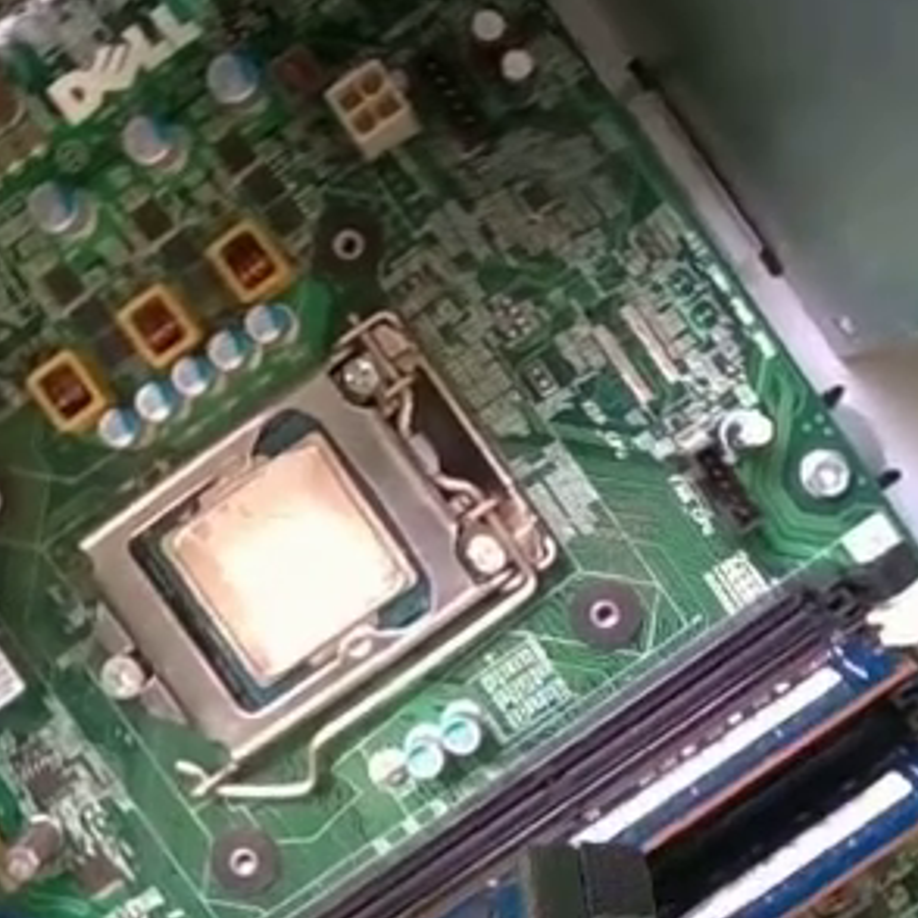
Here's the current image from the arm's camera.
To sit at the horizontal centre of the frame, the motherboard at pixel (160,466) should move right.
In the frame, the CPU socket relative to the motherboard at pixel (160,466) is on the right.
